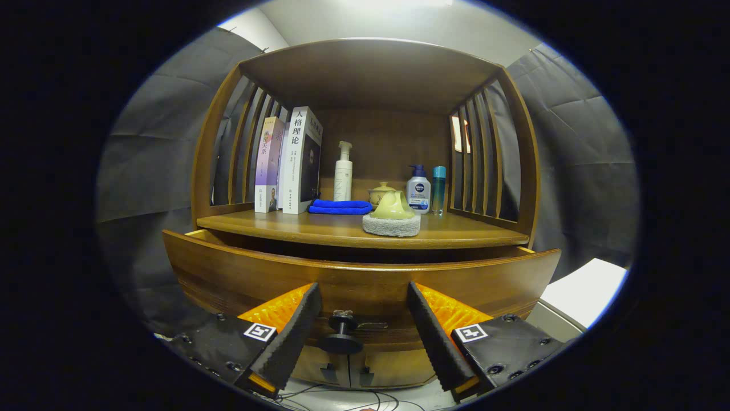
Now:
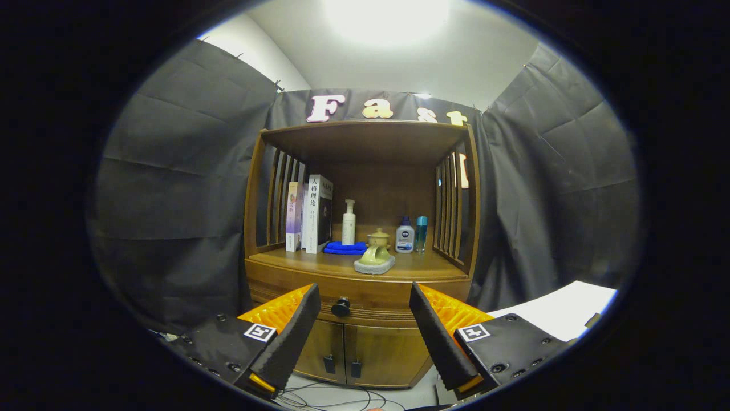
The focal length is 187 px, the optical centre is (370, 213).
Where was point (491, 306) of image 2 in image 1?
hidden
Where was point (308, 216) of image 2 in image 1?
[287, 160]
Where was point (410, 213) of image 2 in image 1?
[423, 163]
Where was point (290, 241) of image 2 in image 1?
[260, 197]
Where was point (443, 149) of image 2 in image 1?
[465, 91]
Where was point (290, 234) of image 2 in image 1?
[260, 186]
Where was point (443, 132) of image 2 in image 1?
[470, 65]
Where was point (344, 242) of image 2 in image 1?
[337, 198]
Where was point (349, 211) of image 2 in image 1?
[344, 157]
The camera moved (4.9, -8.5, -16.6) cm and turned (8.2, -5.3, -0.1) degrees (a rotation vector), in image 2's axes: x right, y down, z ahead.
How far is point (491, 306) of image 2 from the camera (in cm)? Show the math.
In image 1: hidden, so can't triangulate
Depth: about 80.8 cm
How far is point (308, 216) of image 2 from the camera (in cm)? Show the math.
In image 1: (287, 160)
Lens distortion: too large to triangulate
Depth: about 54.1 cm
